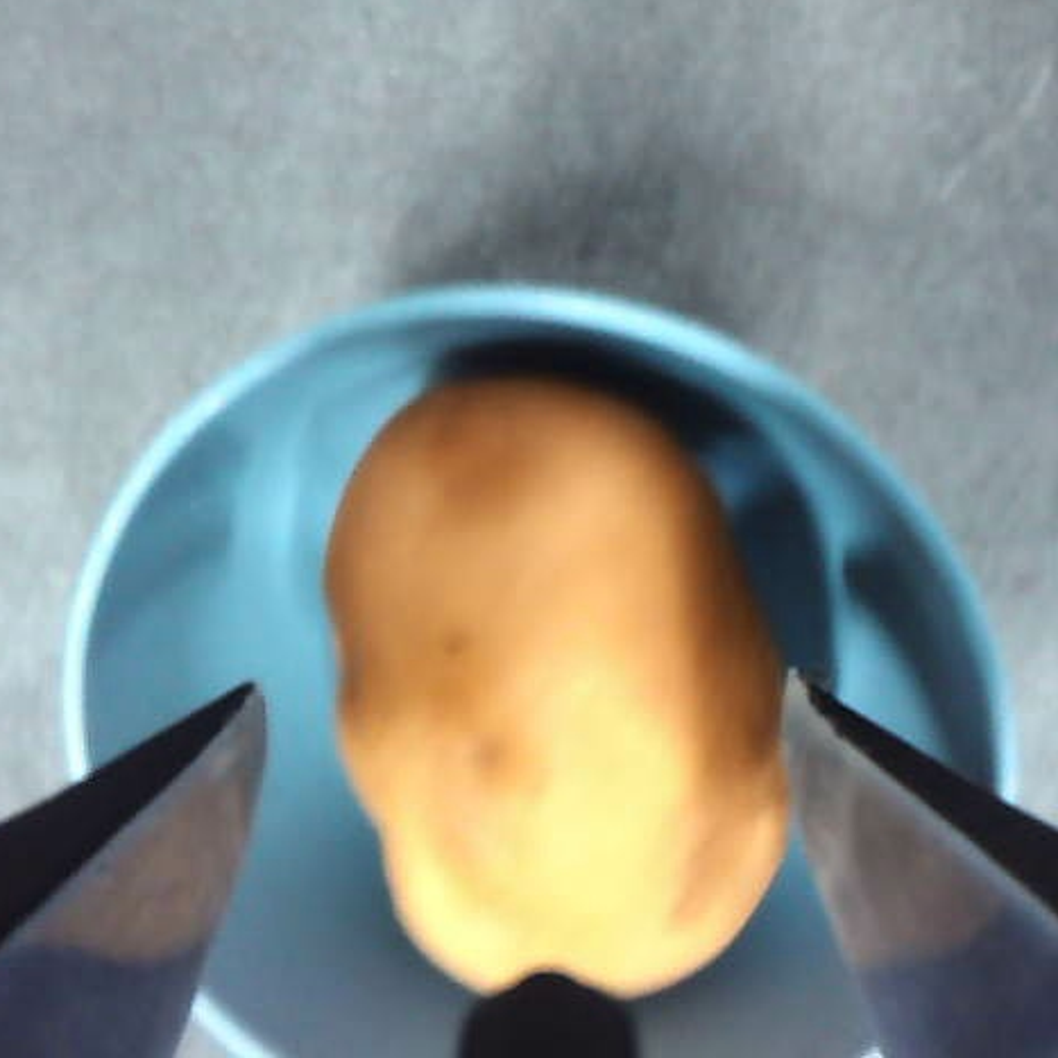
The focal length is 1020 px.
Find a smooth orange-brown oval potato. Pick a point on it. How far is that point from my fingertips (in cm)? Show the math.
Where the fingertips would meet: pixel (533, 708), depth ≈ 13.4 cm
Smooth orange-brown oval potato: pixel (565, 673), depth ≈ 12.8 cm
Ahead = object depth - fingertip depth = 12.8 - 13.4 = -0.6 cm
Right of the fingertips ≈ 0.4 cm
Down from the fingertips ≈ -0.5 cm
Distance = √(ahead² + right² + down²) = √((-0.6)² + 0.4² + (-0.5)²) = 0.9 cm
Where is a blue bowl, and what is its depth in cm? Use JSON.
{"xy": [195, 603], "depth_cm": 15.7}
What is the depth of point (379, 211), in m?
0.18
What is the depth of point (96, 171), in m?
0.18
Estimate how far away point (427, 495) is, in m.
0.14
